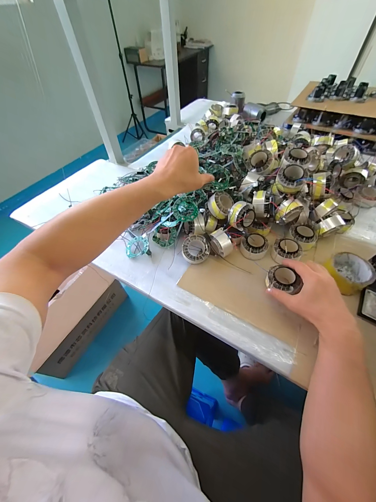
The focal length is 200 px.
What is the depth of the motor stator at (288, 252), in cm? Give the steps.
Edge pixels: (271, 251), (302, 251)
Real size: about 7.7 cm
Size in pixels = 302 - 271 = 31 px
Distance from the camera = focal length * real size / size in pixels = 200 * 7.7 / 31 = 49.7 cm
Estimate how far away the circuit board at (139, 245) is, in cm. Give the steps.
Edge pixels: (125, 249), (149, 244)
Real size: about 6.2 cm
Size in pixels = sqrt((149 - 125)^2 + (249 - 244)^2) = 25 px
Distance from the camera = focal length * real size / size in pixels = 200 * 6.2 / 25 = 49.6 cm
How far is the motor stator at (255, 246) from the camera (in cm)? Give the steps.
Edge pixels: (239, 246), (268, 246)
Real size: about 7.2 cm
Size in pixels = 268 - 239 = 29 px
Distance from the camera = focal length * real size / size in pixels = 200 * 7.2 / 29 = 49.7 cm
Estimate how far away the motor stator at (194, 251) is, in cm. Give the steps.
Edge pixels: (195, 234), (195, 264)
Real size: about 7.4 cm
Size in pixels = 264 - 234 = 30 px
Distance from the camera = focal length * real size / size in pixels = 200 * 7.4 / 30 = 49.3 cm
